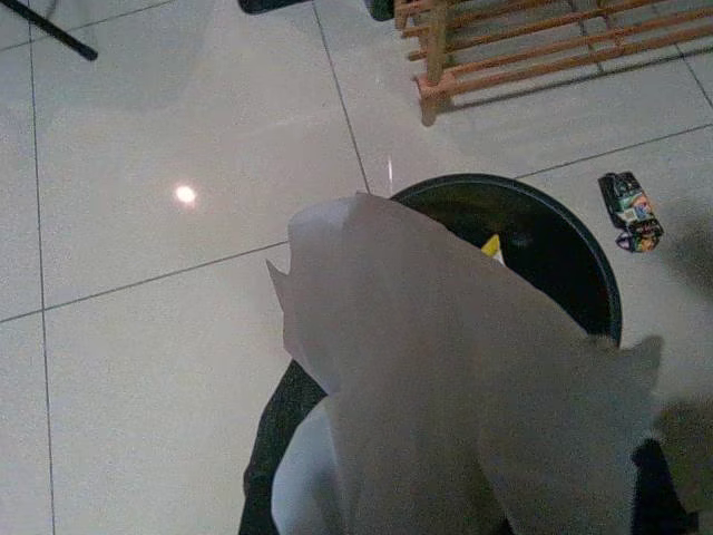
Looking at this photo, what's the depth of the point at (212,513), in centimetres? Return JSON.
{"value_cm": 62.6}
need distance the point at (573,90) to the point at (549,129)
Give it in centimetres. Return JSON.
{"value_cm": 8.2}
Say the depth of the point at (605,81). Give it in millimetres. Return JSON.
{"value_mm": 725}
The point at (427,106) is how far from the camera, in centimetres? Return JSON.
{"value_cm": 69.2}
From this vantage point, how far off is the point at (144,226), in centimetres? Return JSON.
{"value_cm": 73.7}
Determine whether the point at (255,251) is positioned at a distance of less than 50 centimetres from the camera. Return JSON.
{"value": false}
